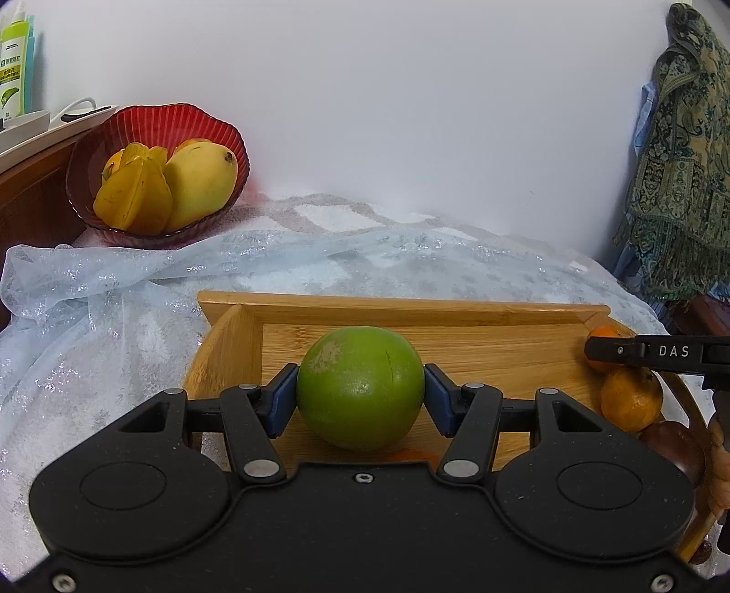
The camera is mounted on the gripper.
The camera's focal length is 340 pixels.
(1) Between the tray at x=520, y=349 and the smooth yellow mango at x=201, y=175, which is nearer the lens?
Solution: the tray
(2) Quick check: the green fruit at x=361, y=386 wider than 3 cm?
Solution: yes
